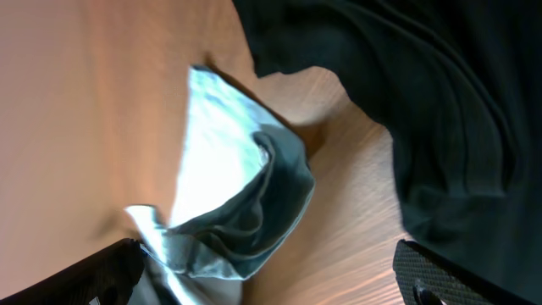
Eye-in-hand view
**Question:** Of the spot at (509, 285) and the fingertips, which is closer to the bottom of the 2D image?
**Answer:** the spot at (509, 285)

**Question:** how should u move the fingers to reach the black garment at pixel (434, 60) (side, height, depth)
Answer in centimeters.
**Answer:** right by 8.4 cm, up by 5.6 cm, forward by 7.5 cm

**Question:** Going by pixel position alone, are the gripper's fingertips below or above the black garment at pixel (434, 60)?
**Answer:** below

